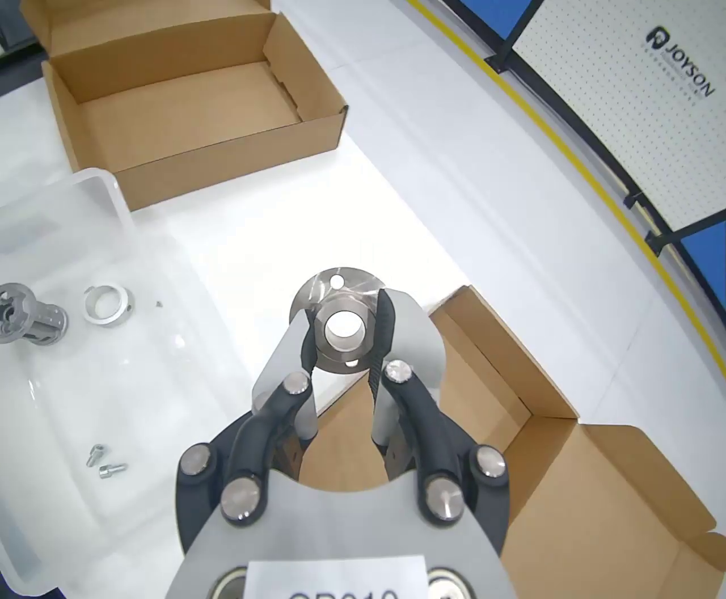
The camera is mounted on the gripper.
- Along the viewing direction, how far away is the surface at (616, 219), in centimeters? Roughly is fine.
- That's 126 cm.
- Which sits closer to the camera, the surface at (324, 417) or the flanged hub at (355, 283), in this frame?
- The flanged hub at (355, 283) is in front.
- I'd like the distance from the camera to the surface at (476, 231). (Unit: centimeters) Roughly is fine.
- 108 cm.
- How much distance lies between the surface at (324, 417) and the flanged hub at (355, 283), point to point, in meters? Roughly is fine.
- Straight line: 0.23 m.
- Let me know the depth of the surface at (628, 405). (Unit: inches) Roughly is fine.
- 38 in from the camera.
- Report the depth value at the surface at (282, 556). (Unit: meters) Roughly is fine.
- 0.05 m from the camera.
